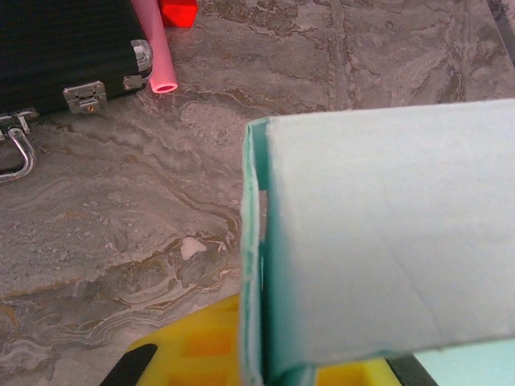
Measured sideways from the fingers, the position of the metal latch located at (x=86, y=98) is 5.1 inches left.
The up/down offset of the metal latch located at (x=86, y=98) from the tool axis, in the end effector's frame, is 1.4 inches up.
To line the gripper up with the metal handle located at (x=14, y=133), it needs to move 6.7 inches left.
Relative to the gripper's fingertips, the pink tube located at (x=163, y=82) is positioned 3.4 inches left, 1.7 inches up and 8.2 inches forward.
